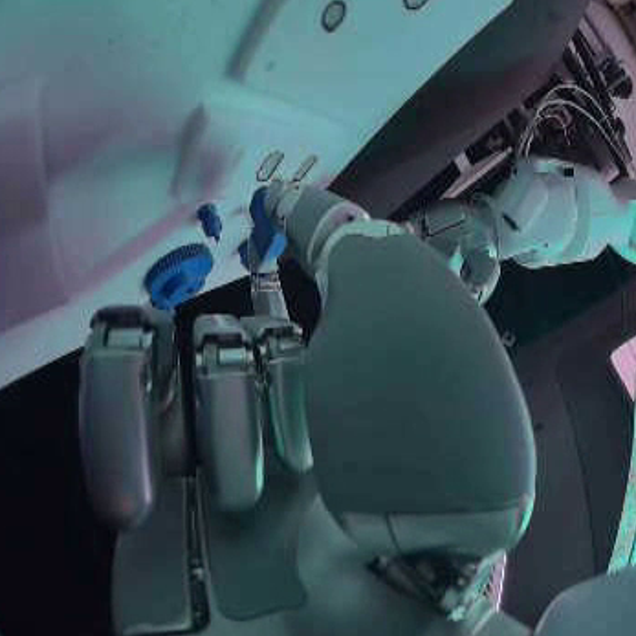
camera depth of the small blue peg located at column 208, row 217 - 147 mm
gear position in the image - column 176, row 275
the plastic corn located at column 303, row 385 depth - Not in view
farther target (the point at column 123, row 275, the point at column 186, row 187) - The point at column 123, row 275
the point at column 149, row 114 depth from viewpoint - 70 mm
